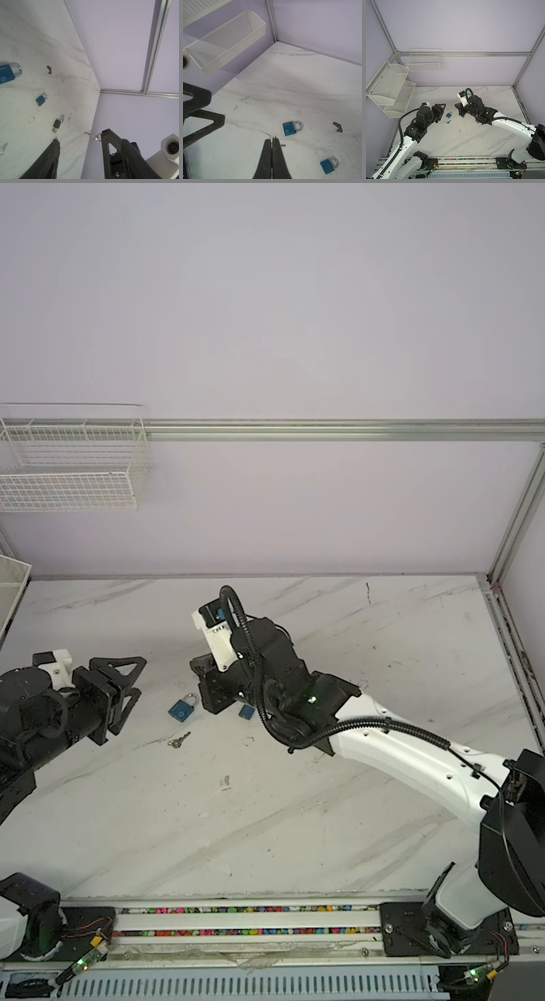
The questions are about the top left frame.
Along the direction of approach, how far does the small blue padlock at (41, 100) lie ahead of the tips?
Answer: 22.7 centimeters.
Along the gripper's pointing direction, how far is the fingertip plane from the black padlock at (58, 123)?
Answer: 25.6 centimeters.
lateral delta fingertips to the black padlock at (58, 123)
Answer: 13.7 centimeters to the left.
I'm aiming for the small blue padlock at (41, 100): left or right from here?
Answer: Left.
